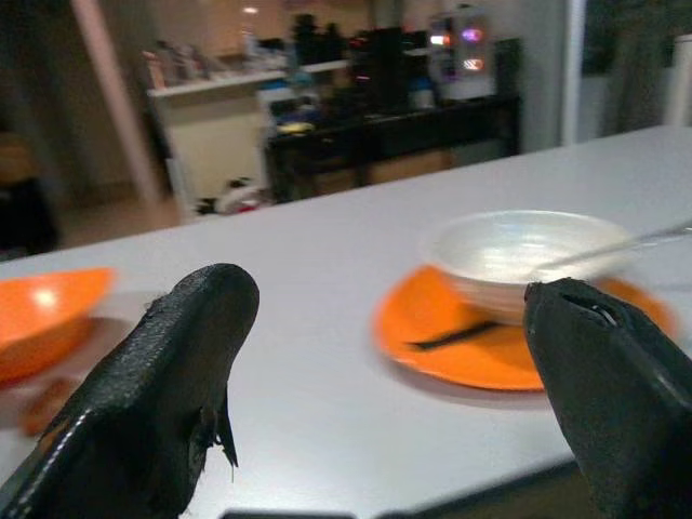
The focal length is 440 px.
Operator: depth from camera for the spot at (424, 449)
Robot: Approximately 27.2 cm.
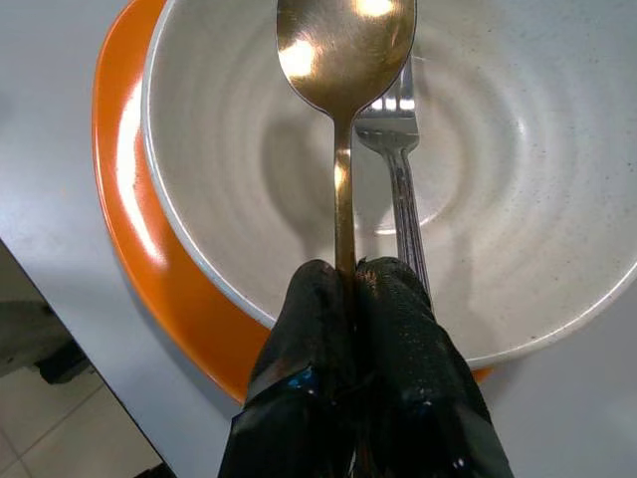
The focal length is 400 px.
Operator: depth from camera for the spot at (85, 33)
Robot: Approximately 19.7 cm.
